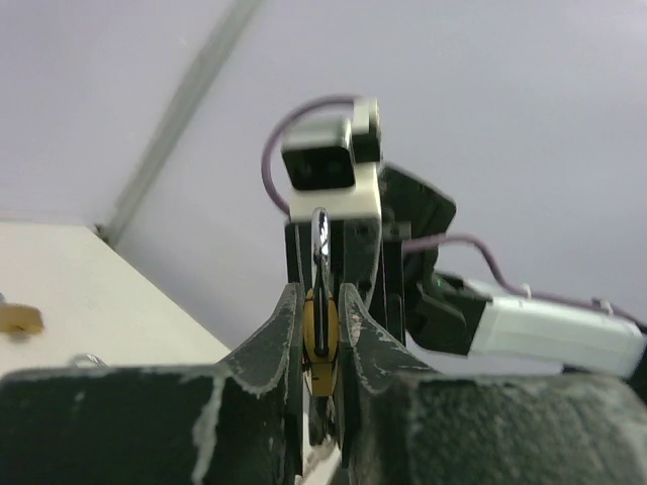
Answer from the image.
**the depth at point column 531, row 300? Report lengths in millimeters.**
370

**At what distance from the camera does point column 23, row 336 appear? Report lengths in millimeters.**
490

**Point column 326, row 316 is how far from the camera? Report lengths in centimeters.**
12.0

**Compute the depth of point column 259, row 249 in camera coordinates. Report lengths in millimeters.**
821

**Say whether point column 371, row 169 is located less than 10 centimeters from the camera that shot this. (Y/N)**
N

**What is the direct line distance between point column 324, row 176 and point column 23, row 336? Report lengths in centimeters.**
48.0

